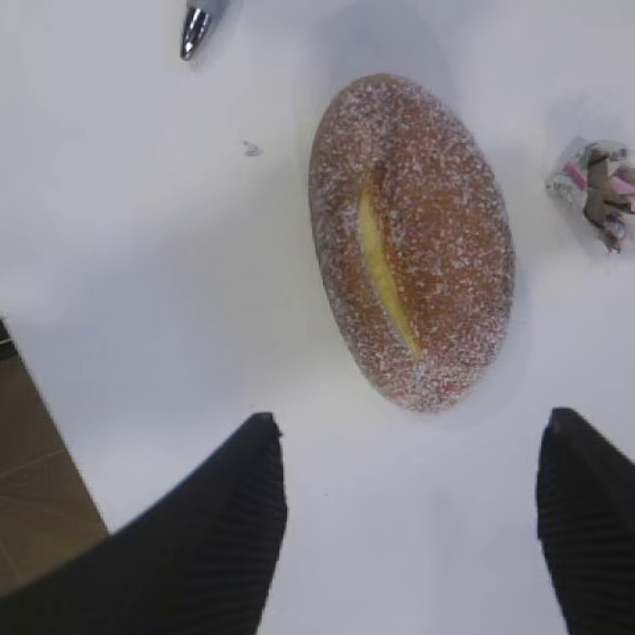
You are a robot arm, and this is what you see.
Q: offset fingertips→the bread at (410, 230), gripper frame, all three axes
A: right by 0.002 m, then up by 0.012 m, then forward by 0.077 m
